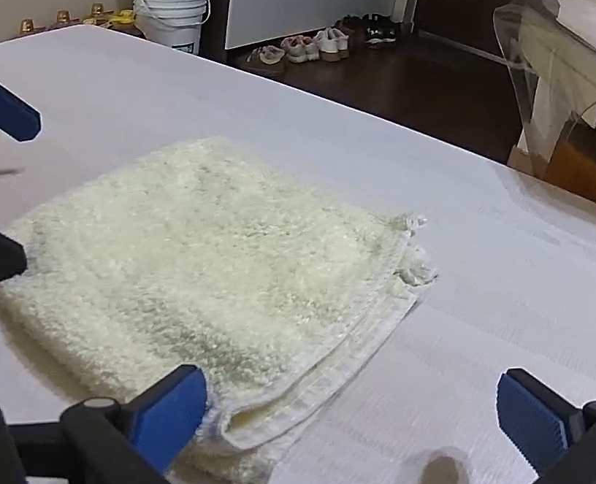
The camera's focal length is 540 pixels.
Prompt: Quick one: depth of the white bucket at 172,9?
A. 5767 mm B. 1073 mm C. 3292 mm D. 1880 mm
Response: D. 1880 mm

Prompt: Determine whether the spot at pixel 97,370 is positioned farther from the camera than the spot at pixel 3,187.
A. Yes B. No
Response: B. No

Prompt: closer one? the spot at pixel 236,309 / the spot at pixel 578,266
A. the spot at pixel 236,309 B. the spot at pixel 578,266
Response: A. the spot at pixel 236,309

